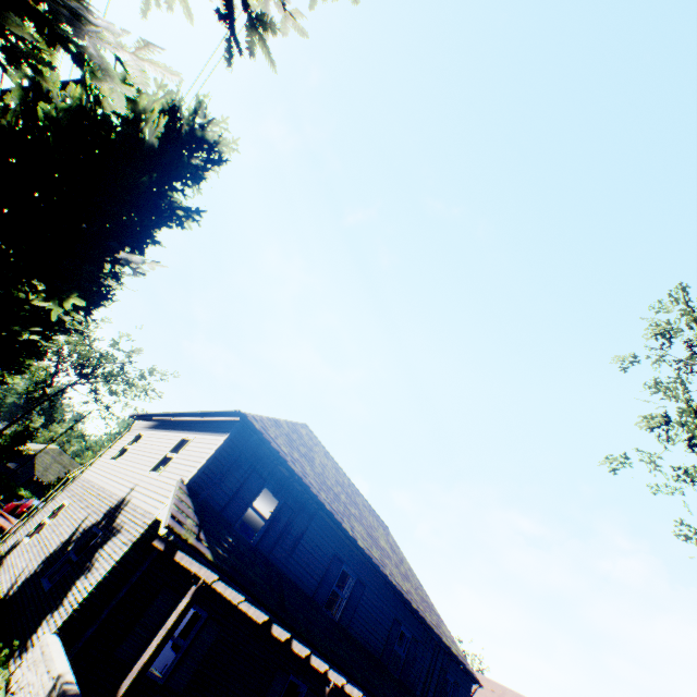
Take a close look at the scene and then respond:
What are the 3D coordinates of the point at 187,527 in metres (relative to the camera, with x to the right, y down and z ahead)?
(-3.98, 4.43, 8.62)

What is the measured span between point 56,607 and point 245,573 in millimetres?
4241

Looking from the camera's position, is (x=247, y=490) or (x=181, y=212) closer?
(x=181, y=212)

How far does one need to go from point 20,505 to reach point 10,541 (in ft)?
47.6

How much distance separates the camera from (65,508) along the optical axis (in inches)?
517

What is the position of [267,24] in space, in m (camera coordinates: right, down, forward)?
(-0.49, -1.94, 2.09)

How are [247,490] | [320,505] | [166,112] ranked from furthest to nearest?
[320,505] → [247,490] → [166,112]

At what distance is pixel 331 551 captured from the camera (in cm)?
1305

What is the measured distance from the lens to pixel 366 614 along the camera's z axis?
13898mm

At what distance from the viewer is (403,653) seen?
49.7 feet

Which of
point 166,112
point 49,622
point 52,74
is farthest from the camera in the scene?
point 49,622

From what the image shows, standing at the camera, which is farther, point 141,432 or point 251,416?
point 141,432

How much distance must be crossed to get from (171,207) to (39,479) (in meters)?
62.1

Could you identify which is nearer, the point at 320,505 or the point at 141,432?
the point at 320,505

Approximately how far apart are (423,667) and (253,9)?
72.8 feet

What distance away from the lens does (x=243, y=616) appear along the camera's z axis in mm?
7176

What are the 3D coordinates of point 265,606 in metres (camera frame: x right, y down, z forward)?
(-2.29, 7.07, 9.57)

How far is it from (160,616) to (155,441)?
6.68m

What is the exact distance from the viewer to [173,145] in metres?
6.70

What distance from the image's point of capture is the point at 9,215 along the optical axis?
450 centimetres

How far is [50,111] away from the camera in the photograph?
461cm

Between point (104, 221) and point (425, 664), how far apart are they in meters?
21.1

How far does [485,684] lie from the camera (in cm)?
3497
